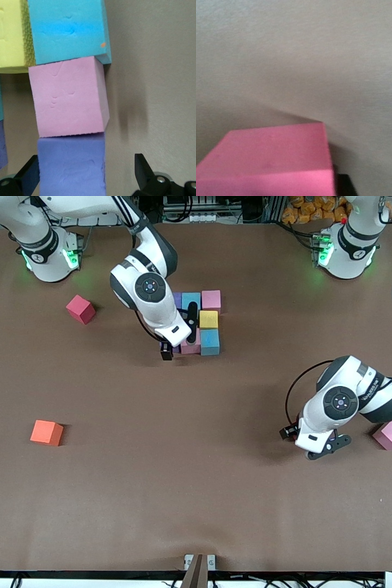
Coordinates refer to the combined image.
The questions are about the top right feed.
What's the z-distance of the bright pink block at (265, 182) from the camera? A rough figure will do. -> Approx. 9 centimeters.
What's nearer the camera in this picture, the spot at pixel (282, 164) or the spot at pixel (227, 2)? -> The spot at pixel (282, 164).
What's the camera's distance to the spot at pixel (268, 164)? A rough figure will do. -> Approx. 10 centimeters.
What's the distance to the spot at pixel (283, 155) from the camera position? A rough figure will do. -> Approx. 10 centimeters.
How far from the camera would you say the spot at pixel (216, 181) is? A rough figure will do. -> Approx. 9 centimeters.
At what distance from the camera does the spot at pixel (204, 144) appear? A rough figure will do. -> Approx. 16 centimeters.
